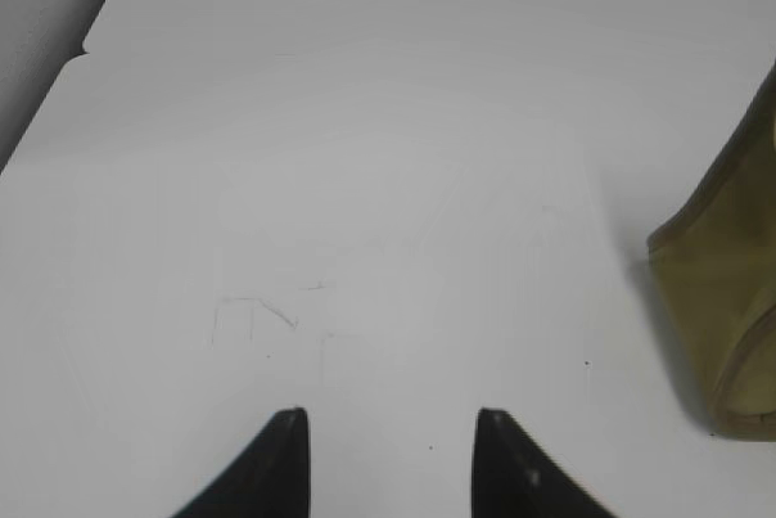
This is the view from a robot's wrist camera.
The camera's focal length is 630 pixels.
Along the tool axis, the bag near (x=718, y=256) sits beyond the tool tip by 27.5cm.
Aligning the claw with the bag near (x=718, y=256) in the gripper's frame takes 20.5cm to the right and 4.7cm down.
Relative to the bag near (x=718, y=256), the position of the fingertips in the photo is lower.
